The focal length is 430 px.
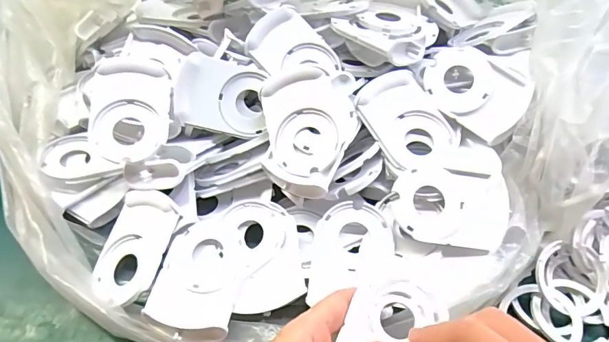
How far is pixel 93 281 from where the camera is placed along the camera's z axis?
0.31 meters

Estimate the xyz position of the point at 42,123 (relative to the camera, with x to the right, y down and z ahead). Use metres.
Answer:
(-0.217, -0.039, 0.358)

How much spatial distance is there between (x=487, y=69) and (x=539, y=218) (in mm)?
123

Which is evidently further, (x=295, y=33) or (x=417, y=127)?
(x=295, y=33)

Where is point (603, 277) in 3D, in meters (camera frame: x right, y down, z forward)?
(0.209, 0.075, 0.304)

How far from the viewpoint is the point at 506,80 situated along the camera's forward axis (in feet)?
1.13

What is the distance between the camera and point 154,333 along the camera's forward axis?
0.928 ft

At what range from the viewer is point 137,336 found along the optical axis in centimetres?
27.8

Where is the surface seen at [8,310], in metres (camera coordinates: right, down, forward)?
(-0.211, 0.099, 0.309)

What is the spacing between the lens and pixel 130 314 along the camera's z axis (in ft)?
0.96

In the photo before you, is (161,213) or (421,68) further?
(421,68)

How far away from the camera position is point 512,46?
1.335 feet

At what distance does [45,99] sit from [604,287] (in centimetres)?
45.8

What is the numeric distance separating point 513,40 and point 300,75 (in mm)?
214

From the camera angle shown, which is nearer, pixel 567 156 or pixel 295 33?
pixel 567 156

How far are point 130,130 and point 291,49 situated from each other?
0.15 metres

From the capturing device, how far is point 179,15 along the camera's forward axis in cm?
44.2

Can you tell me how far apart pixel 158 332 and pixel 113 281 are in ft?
0.19

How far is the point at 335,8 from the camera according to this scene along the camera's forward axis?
382 mm

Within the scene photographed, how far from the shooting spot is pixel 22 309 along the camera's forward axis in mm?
310

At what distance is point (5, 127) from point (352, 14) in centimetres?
29.7
